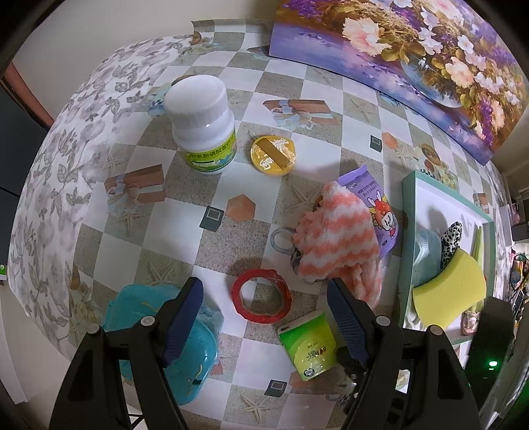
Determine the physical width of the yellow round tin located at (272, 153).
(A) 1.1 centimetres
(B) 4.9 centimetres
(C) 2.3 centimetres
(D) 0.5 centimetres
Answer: B
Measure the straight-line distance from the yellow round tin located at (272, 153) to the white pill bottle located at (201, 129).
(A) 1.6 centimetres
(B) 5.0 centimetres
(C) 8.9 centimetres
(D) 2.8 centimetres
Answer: C
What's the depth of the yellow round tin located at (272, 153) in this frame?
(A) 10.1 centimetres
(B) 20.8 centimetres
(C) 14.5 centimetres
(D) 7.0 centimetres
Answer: B
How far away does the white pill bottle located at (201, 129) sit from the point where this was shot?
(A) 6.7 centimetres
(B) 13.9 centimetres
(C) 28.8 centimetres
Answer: B
